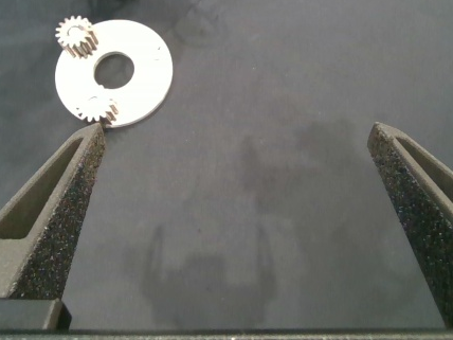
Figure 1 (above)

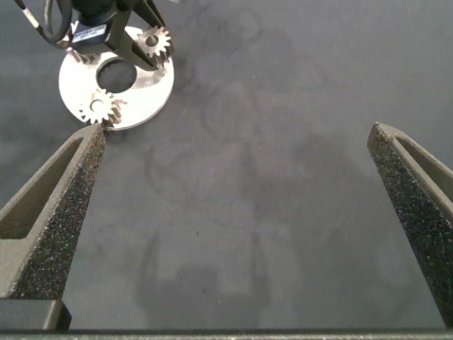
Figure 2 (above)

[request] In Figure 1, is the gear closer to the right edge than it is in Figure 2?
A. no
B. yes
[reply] A.
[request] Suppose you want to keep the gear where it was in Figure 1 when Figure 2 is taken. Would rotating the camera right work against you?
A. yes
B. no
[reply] B.
